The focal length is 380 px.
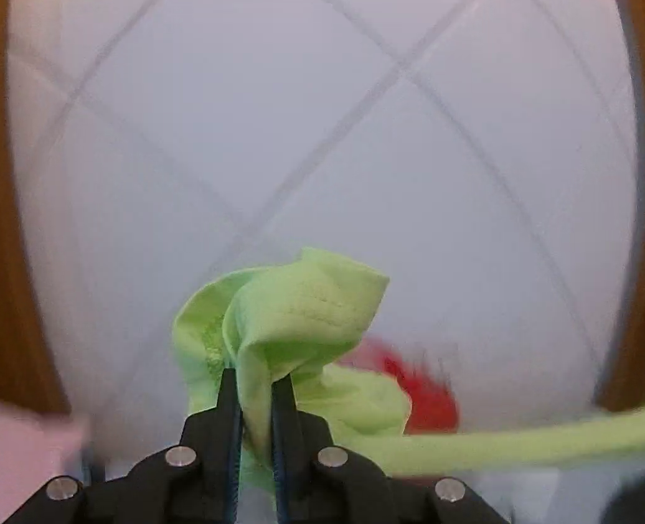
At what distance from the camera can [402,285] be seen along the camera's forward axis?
720mm

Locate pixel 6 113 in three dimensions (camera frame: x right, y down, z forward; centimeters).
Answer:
(-58.8, -30.3, 50.3)

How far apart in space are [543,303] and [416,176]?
1.454ft

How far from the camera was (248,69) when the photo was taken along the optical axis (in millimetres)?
584

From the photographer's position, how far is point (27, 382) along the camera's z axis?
58.5 centimetres

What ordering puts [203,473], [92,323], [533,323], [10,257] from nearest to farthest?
[203,473] → [10,257] → [92,323] → [533,323]

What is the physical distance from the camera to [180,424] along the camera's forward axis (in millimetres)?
737

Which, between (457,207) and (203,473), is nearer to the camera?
(203,473)

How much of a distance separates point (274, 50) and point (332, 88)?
12.0cm

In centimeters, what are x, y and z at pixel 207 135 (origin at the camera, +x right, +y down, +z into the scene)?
(-18.8, -21.6, 60.0)

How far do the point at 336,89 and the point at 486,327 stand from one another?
22.43 inches

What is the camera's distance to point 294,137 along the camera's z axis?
626 mm

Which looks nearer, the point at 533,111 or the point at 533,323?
the point at 533,111

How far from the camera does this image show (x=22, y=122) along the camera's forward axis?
520mm

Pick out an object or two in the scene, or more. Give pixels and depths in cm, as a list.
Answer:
- white padded headboard (315, 113): 62.2 cm
- red case (428, 393): 53.2 cm

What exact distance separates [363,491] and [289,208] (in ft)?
1.995

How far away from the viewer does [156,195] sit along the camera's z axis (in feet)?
2.002

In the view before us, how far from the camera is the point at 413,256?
710 mm
